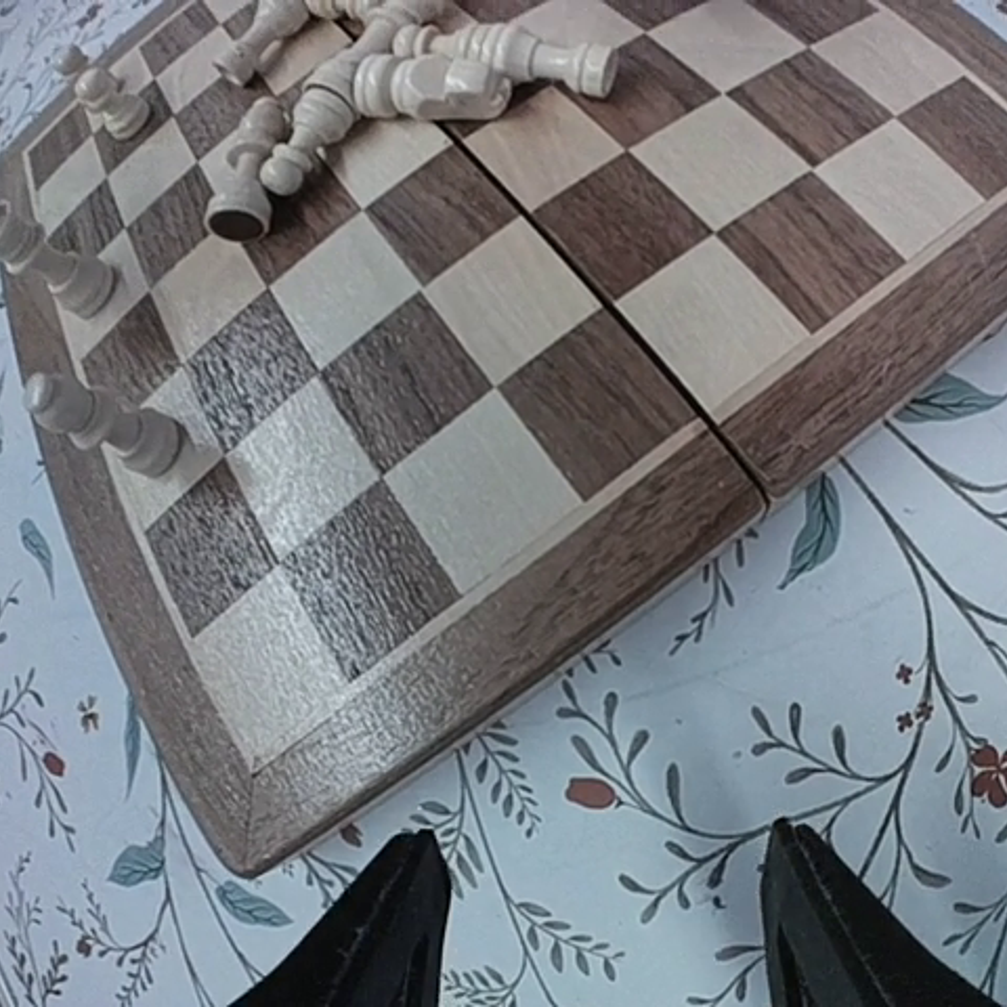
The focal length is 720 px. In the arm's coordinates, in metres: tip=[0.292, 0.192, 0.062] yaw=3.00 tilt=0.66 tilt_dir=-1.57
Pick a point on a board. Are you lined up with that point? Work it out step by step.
Board: at (538, 347)
Where the gripper would land if lowered vertically: (627, 790)
Offset right in the image ~ -0.013 m
Offset up in the image ~ 0.093 m
Image right, in the arm's axes = (cos(yaw), sin(yaw)) = (cos(3.00), sin(3.00)) = (-0.990, 0.141)
Image up, in the arm's axes = (-sin(yaw), cos(yaw)) = (-0.141, -0.990)
Move = offset right * image right + offset up * image up = -0.013 * (-0.990, 0.141) + 0.093 * (-0.141, -0.990) = (0.000, -0.094) m
New position = tip + move = (0.292, 0.192) + (0.000, -0.094) = (0.292, 0.098) m
Length of the move = sqrt(0.000**2 + (-0.094)**2) = 0.094 m
Lined up (within 0.02 m)? 0.094 >= 0.02, so no
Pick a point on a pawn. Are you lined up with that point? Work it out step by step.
Pawn: at (99, 93)
Where the gripper would land if lowered vertically: (627, 790)
Offset right in the image ~ -0.153 m
Offset up in the image ~ 0.193 m
Image right, in the arm's axes = (cos(yaw), sin(yaw)) = (cos(3.00), sin(3.00)) = (-0.990, 0.141)
Image up, in the arm's axes = (-sin(yaw), cos(yaw)) = (-0.141, -0.990)
Move = offset right * image right + offset up * image up = -0.153 * (-0.990, 0.141) + 0.193 * (-0.141, -0.990) = (0.124, -0.213) m
New position = tip + move = (0.292, 0.192) + (0.124, -0.213) = (0.416, -0.021) m
Length of the move = sqrt(0.124**2 + (-0.213)**2) = 0.246 m
Lined up (within 0.02 m)? 0.246 >= 0.02, so no
